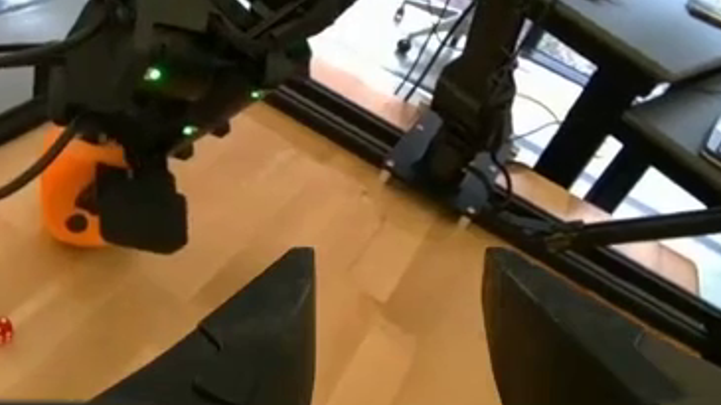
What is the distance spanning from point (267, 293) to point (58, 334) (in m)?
0.452

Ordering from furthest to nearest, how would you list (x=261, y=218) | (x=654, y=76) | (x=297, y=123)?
(x=654, y=76), (x=297, y=123), (x=261, y=218)

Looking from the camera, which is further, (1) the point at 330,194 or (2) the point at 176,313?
(1) the point at 330,194

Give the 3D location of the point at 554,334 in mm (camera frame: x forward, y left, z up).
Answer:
(79, -23, -16)

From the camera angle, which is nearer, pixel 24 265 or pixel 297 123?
pixel 24 265

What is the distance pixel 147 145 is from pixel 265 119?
37.4cm

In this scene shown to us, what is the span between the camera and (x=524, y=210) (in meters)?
0.817

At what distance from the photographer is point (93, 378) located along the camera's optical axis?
1.510ft

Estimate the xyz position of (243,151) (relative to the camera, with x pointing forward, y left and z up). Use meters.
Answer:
(0.725, 0.134, 0.059)

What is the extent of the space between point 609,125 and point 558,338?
1.139 m

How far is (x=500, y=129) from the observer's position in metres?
0.733

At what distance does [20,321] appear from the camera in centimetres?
47.0

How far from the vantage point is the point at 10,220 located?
534mm

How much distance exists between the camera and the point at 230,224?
0.633 metres

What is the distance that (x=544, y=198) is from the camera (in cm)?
86.6

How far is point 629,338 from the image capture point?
7.5 cm

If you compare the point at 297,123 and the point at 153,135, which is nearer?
the point at 153,135

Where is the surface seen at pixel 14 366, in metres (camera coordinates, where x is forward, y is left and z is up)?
(0.443, 0.243, -0.115)

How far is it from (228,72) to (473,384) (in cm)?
37.6

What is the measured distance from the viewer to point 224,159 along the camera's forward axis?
70.5cm

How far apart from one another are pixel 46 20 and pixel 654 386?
279.0cm

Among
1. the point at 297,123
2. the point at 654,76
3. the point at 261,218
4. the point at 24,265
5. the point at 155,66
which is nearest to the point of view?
the point at 155,66

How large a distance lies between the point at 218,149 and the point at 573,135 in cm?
71.7
